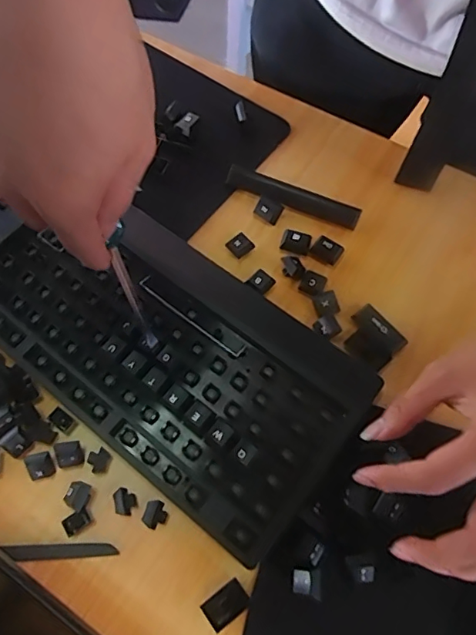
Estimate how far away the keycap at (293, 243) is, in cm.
40.7
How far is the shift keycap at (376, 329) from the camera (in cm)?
37.0
